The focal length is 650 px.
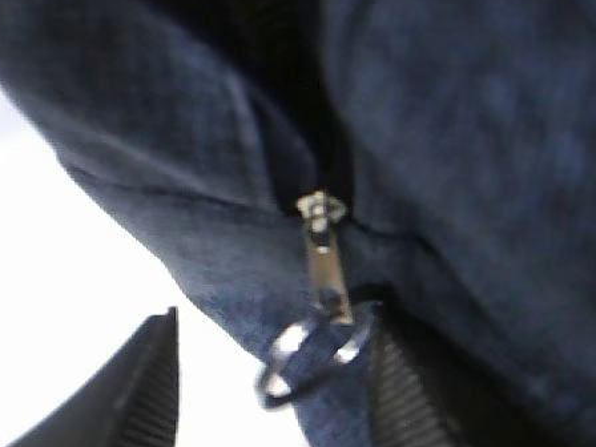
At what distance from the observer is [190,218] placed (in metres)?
0.121

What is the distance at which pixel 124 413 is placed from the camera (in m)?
0.082

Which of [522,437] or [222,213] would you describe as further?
[222,213]

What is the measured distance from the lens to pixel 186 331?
194mm

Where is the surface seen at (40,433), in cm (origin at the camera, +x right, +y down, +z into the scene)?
(-3.1, 2.5, 7.8)

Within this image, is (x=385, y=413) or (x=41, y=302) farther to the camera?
(x=41, y=302)

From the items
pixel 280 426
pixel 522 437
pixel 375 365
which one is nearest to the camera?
pixel 522 437

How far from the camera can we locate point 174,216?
0.122 meters

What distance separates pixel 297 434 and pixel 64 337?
0.253 feet

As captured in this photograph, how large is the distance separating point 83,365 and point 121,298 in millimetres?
22

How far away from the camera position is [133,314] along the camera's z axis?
199mm

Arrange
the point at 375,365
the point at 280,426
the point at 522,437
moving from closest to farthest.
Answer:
the point at 522,437 < the point at 375,365 < the point at 280,426

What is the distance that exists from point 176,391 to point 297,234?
0.034 meters

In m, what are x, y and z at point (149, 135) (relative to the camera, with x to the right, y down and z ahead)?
(-0.024, -0.014, 0.104)

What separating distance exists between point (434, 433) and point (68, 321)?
0.147m

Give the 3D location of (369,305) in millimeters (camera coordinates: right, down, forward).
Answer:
(13, 15, 121)

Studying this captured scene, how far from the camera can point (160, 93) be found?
0.330ft

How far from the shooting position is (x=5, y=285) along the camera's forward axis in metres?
0.209

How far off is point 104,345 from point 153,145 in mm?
108

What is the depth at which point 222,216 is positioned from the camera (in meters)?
0.119

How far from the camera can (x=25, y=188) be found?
0.744 feet

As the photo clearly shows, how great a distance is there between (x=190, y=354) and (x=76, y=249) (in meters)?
0.055

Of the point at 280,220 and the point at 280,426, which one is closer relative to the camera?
the point at 280,220
